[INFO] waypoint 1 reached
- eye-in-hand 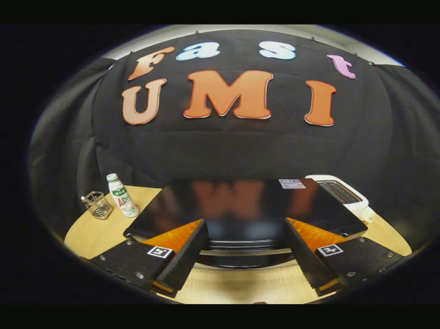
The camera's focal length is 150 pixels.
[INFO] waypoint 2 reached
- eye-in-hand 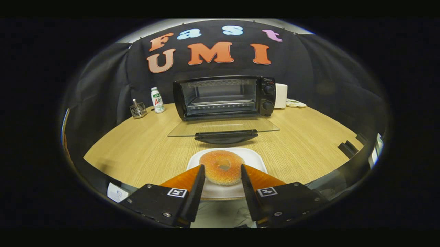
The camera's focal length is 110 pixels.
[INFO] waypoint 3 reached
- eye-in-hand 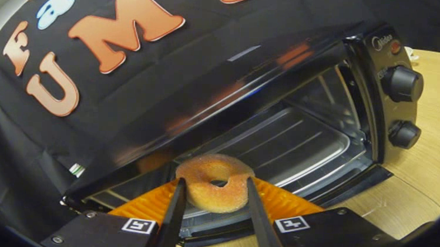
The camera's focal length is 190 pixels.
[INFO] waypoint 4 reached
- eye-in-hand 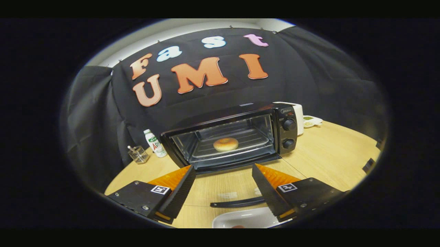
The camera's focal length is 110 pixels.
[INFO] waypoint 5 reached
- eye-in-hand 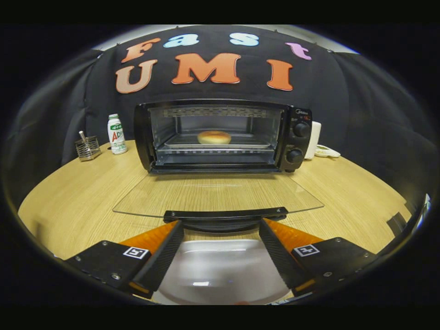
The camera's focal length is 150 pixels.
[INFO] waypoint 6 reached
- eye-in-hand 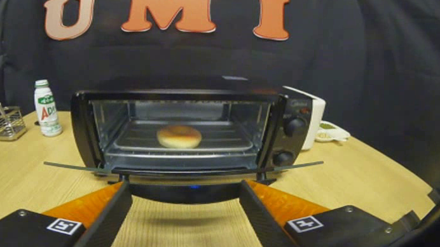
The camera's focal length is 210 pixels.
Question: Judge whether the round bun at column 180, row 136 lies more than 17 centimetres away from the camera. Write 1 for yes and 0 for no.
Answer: 1

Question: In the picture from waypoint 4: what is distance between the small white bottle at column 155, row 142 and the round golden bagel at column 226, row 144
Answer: About 40.1 centimetres, straight-line.

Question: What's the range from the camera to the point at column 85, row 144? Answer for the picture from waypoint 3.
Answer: Maybe 74.9 centimetres.

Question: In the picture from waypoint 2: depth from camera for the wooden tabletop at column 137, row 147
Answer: It's about 26.7 centimetres away.

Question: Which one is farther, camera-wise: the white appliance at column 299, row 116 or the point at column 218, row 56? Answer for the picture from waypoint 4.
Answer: That's the point at column 218, row 56.

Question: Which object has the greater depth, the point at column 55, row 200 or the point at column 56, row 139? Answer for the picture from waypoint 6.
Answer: The point at column 56, row 139, it's more distant.

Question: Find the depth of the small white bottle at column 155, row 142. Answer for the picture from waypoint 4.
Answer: Roughly 49.1 centimetres.

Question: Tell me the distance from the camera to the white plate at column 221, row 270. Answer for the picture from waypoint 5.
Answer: It's 11.7 centimetres away.

